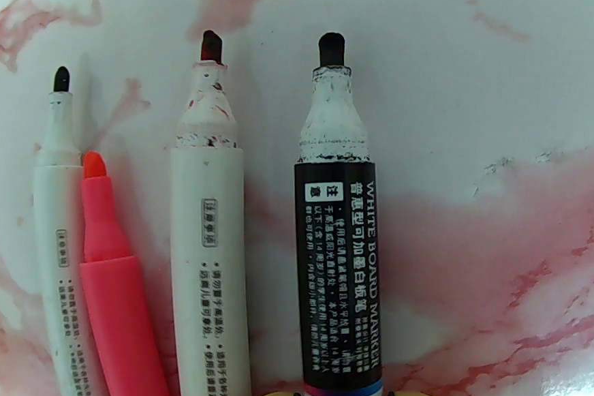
Of two statements, 'the pink highlighter located at x=112, y=294 is left of the centre' and 'the pink highlighter located at x=112, y=294 is right of the centre', which is true, the second or the first?
the first

If this picture were rotated 180 degrees, would the pink highlighter located at x=112, y=294 end up to the left or right of the white marker located at x=207, y=269?
right

With the camera turning rightward, would whatever is at the centre of the current view leave the shot earlier or later than the white marker located at x=207, y=269?
later

Suppose an object were set at the exact midpoint of the black-labelled marker located at x=338, y=269 and the thin white pen located at x=60, y=213. Would it show up left of the black-labelled marker located at x=338, y=269 in the image?
yes

Would an arrow drawn from the gripper pointing toward the thin white pen located at x=60, y=213 aim to the right or left?
left

